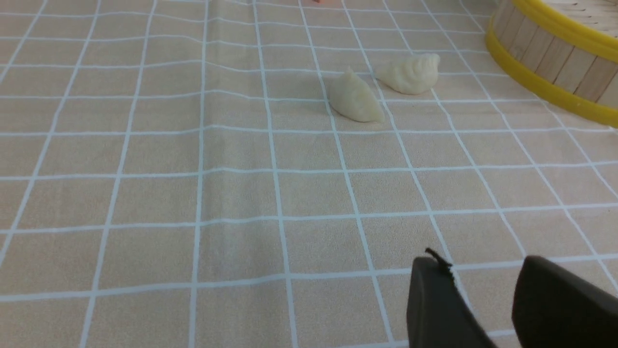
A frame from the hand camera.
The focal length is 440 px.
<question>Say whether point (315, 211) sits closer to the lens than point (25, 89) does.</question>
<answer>Yes</answer>
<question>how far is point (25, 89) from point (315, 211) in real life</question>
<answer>8.9 in</answer>
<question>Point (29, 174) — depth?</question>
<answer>10.2 in</answer>
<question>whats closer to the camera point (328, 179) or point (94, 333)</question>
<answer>Point (94, 333)</answer>
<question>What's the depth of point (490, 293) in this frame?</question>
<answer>9.5 in</answer>
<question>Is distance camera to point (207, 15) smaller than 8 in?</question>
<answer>No</answer>
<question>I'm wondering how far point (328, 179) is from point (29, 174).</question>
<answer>7.1 in</answer>
